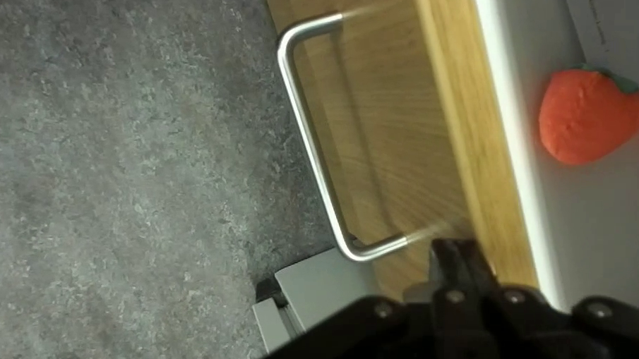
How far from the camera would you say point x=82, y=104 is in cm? 91.7 cm
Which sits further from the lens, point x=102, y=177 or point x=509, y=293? Point x=102, y=177
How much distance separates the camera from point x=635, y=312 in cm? 11.2 cm
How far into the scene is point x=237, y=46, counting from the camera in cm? 96.0 cm
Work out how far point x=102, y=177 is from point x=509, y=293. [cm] 91.8 cm
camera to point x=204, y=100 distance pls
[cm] 95.8 cm
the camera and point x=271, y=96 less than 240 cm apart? Yes
